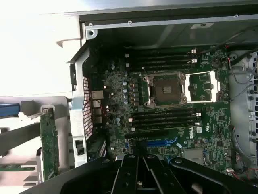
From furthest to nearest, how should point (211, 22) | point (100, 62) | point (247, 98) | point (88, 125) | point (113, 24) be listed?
point (247, 98) > point (100, 62) > point (88, 125) > point (211, 22) > point (113, 24)

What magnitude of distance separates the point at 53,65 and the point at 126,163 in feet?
1.111

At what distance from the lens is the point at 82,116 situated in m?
0.202

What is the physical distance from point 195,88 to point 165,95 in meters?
0.071

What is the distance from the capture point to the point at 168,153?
1.173ft

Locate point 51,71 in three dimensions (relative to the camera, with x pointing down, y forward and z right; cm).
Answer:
(-6.3, 36.7, -17.9)

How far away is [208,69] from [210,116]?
0.346 ft

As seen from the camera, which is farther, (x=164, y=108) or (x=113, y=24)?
(x=164, y=108)

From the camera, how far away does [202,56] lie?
1.155 feet

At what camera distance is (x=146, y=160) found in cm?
10.6

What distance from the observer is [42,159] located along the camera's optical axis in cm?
29.1

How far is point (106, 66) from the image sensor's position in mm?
349

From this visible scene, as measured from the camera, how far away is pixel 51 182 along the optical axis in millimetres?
80

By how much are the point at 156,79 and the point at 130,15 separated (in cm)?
17.4

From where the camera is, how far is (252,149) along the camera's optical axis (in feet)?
1.213

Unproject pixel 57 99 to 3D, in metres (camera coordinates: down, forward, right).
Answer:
(0.000, 0.365, -0.164)

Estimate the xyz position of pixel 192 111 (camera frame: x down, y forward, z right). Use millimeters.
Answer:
(27, 352, 141)

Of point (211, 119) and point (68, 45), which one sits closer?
point (68, 45)

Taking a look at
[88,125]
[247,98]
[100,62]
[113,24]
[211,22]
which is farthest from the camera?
[247,98]

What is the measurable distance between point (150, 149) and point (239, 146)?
217 millimetres

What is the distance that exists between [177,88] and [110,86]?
149 mm

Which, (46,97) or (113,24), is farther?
(46,97)

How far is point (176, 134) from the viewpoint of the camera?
357 millimetres
